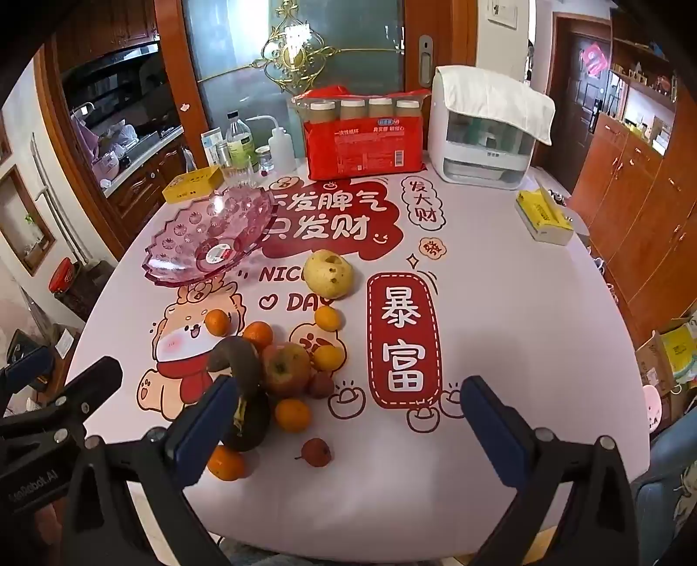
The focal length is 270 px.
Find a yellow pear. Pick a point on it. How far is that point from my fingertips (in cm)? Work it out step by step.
Where the fingertips would meet: pixel (351, 373), depth ~ 12.9 cm
Yellow pear: pixel (328, 274), depth ~ 34.7 cm
Ahead = object depth - fingertip depth = 34.7 - 12.9 = 21.8 cm
Right of the fingertips ~ -2.9 cm
Down from the fingertips ~ -7.0 cm
Distance = sqrt(ahead**2 + right**2 + down**2) = sqrt(21.8**2 + (-2.9)**2 + (-7.0)**2) = 23.1 cm
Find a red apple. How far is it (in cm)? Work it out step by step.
Location: (285, 368)
Edge pixels: (285, 342), (291, 396)
Span in pixels = sqrt((291 - 285)**2 + (396 - 342)**2) = 54 px
True span ~ 6.0 cm
Depth = focal length * true span / span in pixels = 270 * 6.0 / 54 = 30.0 cm
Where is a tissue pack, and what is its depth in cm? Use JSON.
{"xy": [545, 216], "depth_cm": 42.3}
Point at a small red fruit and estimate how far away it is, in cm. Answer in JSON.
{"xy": [317, 451], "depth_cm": 24.3}
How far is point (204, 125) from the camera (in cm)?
60.4
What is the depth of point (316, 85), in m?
0.557
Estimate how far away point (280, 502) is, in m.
0.228
